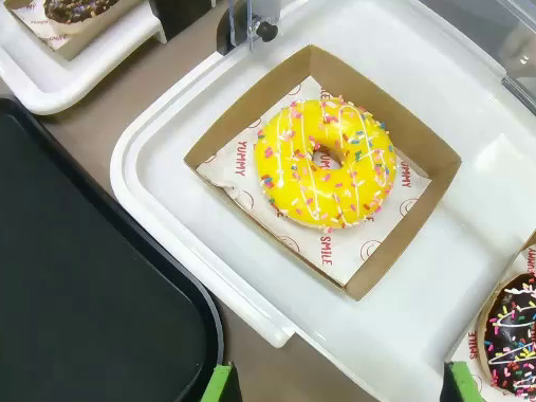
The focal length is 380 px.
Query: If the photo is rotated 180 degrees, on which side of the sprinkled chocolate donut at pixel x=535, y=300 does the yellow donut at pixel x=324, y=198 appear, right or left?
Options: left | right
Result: right
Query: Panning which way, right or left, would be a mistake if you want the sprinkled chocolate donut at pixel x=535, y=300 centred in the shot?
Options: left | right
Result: left
